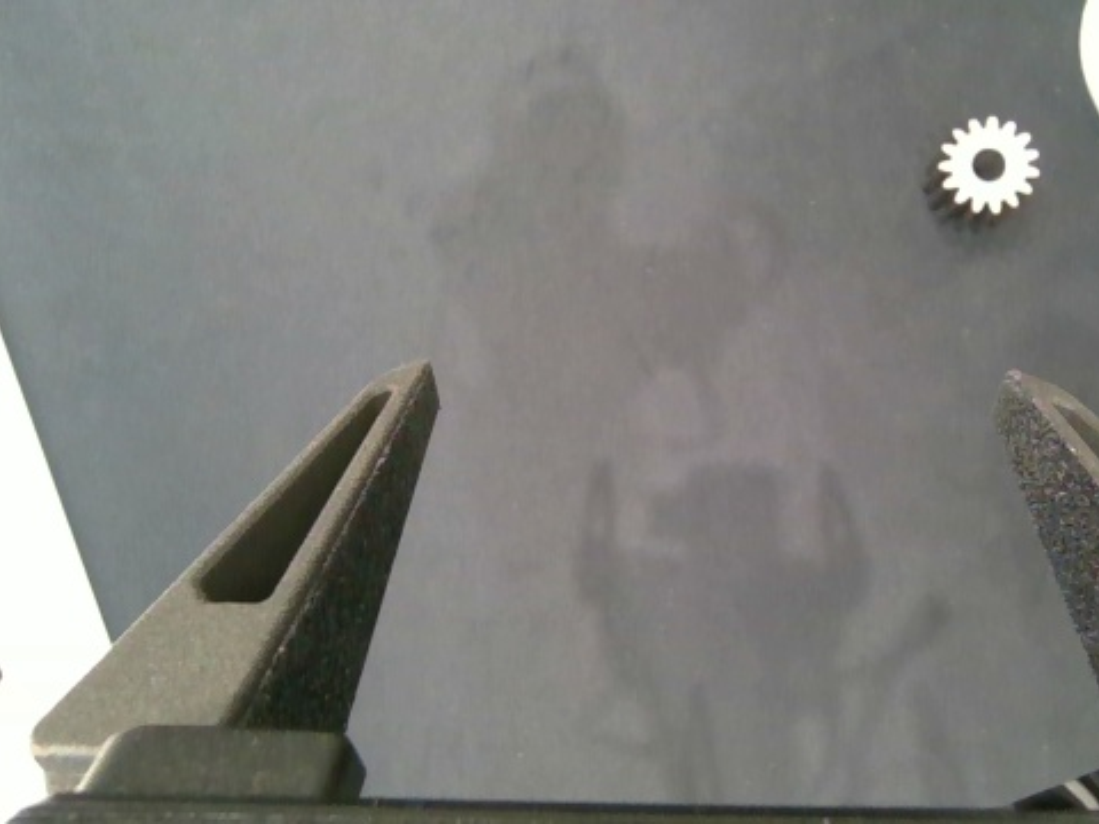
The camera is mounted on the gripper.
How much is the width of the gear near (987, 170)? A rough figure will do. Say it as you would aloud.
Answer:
Thirty-eight millimetres.
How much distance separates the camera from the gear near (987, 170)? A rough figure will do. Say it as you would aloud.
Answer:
Three hundred thirty-one millimetres.
